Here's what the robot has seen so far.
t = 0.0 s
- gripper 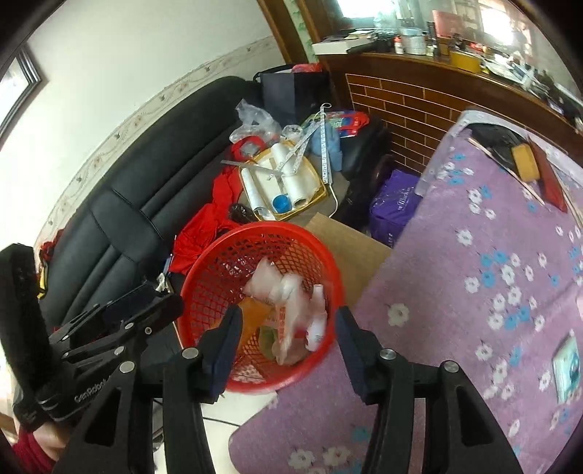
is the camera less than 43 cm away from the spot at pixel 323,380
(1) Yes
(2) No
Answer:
(1) Yes
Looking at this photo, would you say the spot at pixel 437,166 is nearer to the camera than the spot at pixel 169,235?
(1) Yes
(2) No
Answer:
(1) Yes
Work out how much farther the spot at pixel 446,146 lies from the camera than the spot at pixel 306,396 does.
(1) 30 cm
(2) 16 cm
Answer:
(2) 16 cm
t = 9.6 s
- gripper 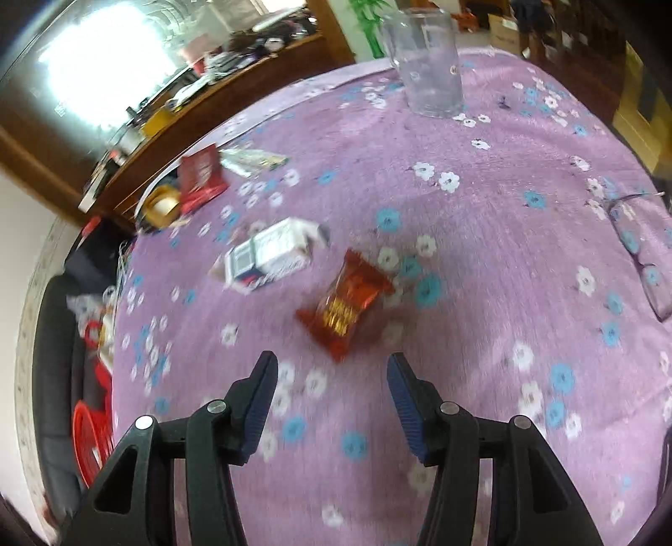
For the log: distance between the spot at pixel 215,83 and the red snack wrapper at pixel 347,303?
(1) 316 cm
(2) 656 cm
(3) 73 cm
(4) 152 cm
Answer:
(3) 73 cm
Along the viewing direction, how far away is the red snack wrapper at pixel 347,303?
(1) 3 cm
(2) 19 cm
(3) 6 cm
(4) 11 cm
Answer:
(2) 19 cm
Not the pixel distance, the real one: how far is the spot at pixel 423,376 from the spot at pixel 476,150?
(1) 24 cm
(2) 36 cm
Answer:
(1) 24 cm
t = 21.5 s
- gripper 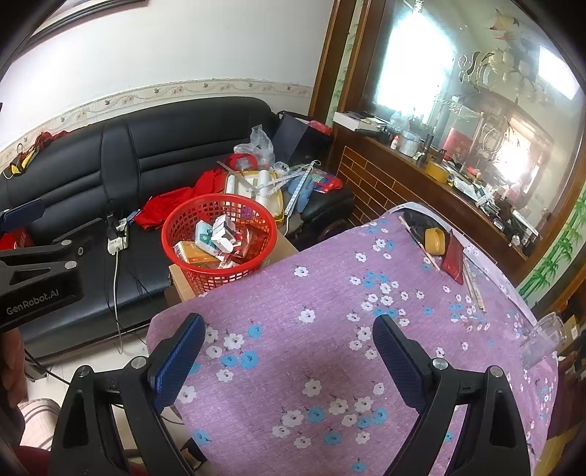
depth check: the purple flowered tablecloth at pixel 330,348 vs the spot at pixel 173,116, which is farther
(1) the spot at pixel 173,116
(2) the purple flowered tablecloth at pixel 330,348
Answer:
(1) the spot at pixel 173,116
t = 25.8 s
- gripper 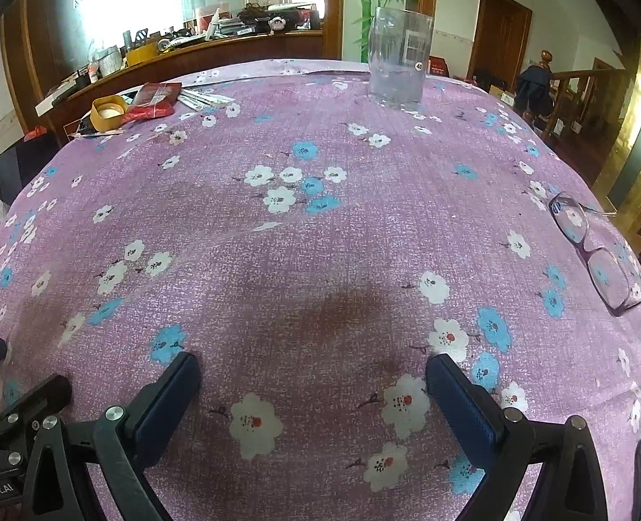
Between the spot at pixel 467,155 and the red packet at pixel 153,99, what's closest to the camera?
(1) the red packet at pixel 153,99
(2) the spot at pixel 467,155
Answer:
(2) the spot at pixel 467,155
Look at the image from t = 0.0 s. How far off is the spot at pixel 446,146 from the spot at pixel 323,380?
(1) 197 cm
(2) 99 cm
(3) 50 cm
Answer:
(3) 50 cm
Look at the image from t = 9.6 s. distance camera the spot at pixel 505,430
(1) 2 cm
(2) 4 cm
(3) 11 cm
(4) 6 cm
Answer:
(4) 6 cm
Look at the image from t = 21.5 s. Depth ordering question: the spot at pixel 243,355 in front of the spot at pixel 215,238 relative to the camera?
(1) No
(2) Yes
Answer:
(2) Yes
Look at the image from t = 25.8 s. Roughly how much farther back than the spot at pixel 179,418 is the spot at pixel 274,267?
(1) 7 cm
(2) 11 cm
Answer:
(1) 7 cm
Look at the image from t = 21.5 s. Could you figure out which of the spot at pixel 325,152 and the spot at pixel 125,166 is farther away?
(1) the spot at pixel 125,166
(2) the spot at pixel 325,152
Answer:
(2) the spot at pixel 325,152
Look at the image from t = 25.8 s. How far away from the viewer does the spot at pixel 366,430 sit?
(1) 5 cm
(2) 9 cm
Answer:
(2) 9 cm
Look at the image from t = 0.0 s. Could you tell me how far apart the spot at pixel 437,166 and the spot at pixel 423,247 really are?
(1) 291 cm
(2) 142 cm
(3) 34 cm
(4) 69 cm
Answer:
(3) 34 cm
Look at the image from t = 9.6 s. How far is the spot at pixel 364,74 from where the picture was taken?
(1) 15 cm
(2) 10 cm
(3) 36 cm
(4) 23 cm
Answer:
(3) 36 cm
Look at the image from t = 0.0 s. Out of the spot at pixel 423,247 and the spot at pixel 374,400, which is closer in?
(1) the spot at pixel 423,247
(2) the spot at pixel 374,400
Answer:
(2) the spot at pixel 374,400
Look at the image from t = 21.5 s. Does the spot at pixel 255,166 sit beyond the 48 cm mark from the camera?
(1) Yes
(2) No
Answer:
(1) Yes
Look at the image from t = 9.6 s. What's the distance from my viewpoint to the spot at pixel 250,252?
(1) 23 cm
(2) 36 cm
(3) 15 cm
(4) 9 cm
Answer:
(1) 23 cm
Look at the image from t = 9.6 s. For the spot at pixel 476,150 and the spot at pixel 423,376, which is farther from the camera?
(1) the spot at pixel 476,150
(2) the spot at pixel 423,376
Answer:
(1) the spot at pixel 476,150
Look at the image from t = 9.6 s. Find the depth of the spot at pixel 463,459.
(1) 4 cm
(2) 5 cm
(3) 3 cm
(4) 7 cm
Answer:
(2) 5 cm
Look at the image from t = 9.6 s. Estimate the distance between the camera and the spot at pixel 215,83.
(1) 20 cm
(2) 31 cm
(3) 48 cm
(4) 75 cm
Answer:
(3) 48 cm
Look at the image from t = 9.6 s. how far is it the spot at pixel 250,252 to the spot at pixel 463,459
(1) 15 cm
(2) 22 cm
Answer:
(2) 22 cm
